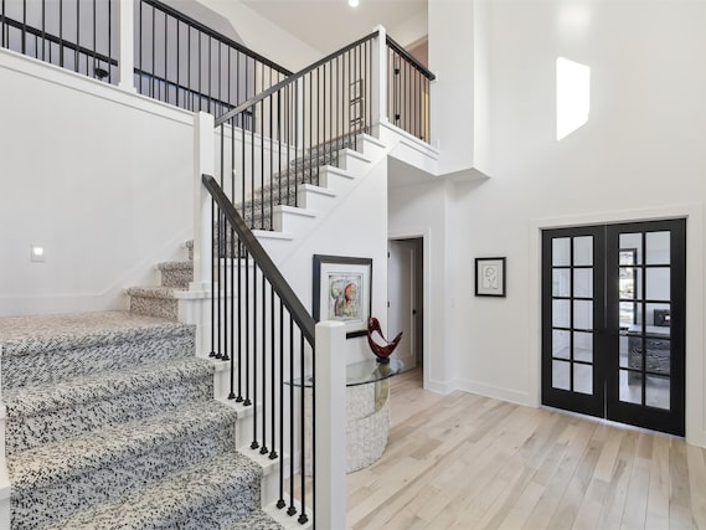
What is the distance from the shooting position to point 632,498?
237cm

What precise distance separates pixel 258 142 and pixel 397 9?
345cm

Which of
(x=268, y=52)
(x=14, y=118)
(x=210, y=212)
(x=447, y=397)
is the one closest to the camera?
(x=210, y=212)

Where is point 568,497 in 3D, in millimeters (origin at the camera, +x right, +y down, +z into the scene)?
(1426, 1529, 2394)

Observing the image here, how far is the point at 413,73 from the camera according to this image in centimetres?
435

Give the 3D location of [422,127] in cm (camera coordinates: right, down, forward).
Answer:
(92, -182, 484)

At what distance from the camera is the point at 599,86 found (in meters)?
3.63

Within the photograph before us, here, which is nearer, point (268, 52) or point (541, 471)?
point (541, 471)

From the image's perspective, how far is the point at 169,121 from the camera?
343cm

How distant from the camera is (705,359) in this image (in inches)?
121

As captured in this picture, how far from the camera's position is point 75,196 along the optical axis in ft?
9.47

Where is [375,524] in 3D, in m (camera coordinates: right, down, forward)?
(0.13, 1.53, 2.16)

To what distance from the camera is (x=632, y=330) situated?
347 cm

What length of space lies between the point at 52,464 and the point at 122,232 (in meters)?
2.23

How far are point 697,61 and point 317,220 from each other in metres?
3.59

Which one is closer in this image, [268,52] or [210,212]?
[210,212]

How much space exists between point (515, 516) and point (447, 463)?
0.66m

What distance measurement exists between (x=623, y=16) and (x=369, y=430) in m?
4.49

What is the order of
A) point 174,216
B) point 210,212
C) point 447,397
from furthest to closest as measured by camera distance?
point 447,397
point 174,216
point 210,212

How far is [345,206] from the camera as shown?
10.5 feet

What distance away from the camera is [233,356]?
204cm

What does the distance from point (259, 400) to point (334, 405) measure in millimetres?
1309

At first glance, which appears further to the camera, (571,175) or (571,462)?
(571,175)
